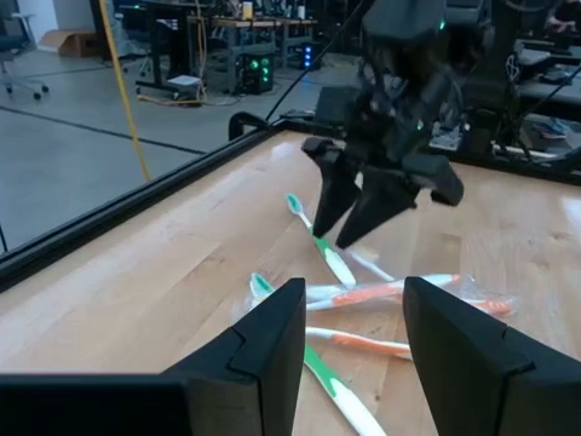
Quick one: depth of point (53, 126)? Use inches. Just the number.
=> 135.3
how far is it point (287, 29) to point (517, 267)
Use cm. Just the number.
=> 582.5
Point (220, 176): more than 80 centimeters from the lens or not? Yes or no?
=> No
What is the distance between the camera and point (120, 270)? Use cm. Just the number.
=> 35.8
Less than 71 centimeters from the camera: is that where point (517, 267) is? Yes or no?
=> Yes
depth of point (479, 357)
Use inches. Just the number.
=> 2.5
